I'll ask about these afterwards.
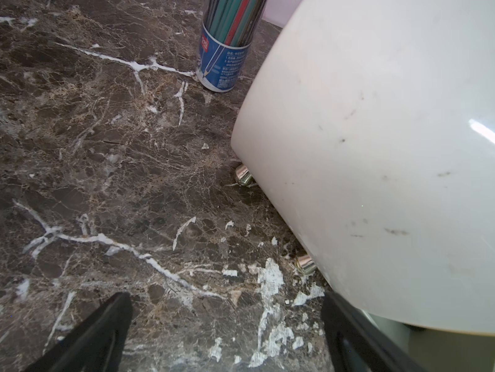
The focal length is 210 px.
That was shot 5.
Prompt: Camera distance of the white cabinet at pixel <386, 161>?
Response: about 10.5 centimetres

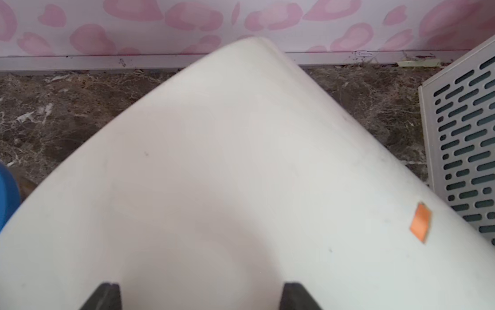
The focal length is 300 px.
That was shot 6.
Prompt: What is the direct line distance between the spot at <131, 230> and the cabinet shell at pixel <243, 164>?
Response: about 4.7 centimetres

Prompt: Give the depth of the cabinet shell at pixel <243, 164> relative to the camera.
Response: about 11.8 centimetres

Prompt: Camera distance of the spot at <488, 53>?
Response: about 38.0 centimetres

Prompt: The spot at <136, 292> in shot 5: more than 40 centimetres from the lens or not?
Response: no

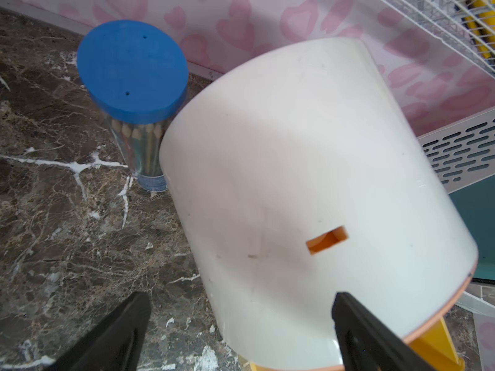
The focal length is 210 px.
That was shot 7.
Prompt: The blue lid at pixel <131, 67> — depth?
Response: about 13.6 centimetres

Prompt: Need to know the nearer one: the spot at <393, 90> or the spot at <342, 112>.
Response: the spot at <342, 112>

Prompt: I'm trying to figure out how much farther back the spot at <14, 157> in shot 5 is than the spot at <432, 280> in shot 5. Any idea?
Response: about 7.5 centimetres

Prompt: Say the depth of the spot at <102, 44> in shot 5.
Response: about 26.7 centimetres

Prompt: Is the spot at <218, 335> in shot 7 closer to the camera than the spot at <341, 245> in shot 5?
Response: no

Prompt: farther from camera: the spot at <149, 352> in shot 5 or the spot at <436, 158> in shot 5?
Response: the spot at <149, 352> in shot 5

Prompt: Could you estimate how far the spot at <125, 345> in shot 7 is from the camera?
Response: about 7.7 centimetres

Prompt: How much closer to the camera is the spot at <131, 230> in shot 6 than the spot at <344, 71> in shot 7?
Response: 3.6 centimetres

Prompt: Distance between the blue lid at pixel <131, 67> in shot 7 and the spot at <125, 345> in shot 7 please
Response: about 14.6 centimetres

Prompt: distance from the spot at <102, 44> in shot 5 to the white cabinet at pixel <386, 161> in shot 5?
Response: about 35.6 centimetres

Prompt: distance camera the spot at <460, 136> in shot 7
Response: about 37.5 centimetres

